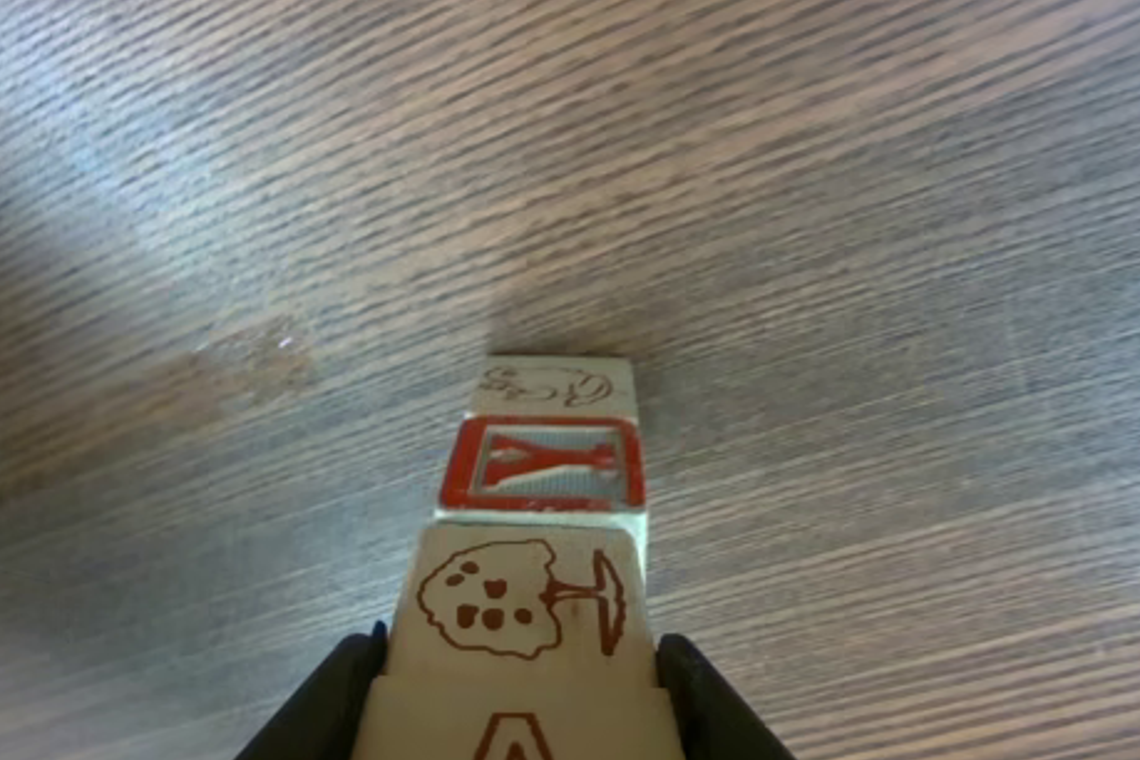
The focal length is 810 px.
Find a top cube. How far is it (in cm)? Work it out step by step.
Location: (535, 383)
Edge pixels: (481, 384), (635, 391)
Apparent size = sqrt((635 - 481)^2 + (391 - 384)^2) = 154 px
Actual size ≈ 2.9 cm
Distance from the camera = focal length * actual size / apparent size = 810 * 2.9 / 154 = 15.3 cm
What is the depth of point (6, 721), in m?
0.22
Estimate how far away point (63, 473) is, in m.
0.19
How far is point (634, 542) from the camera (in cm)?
10.8
